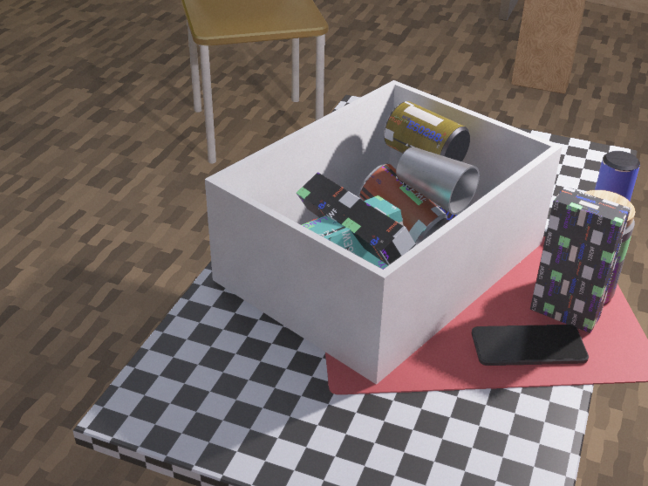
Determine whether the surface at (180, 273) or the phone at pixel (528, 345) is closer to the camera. phone at pixel (528, 345)
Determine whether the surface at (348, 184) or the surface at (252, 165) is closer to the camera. surface at (252, 165)
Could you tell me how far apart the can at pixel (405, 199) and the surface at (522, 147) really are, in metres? 0.187
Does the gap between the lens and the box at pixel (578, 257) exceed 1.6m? no
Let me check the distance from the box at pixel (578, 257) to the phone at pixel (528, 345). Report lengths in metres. 0.129
